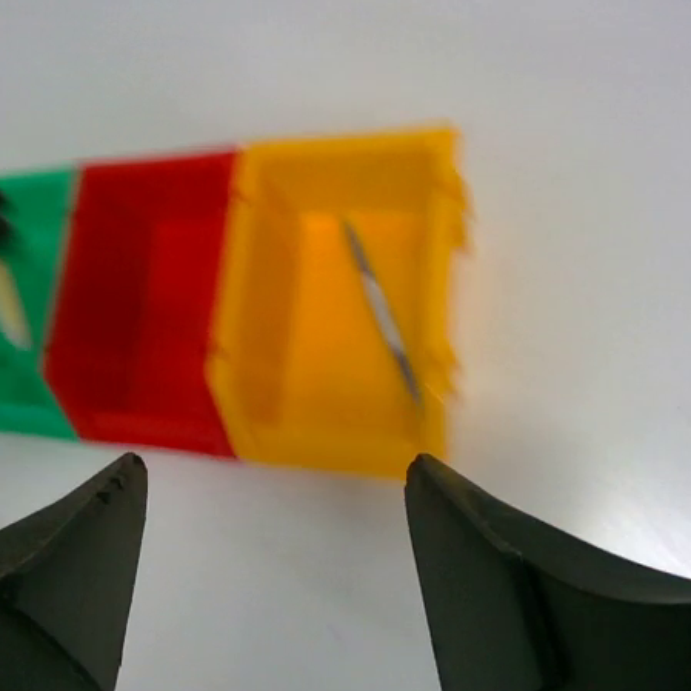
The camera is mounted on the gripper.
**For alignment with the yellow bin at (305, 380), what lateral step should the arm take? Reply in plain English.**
The TCP must translate sideways to align with the yellow bin at (305, 380), by 0.6 in right.

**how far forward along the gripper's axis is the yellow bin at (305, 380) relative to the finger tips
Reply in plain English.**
Along the gripper's pointing direction, the yellow bin at (305, 380) lies ahead of the fingertips by 6.6 in.

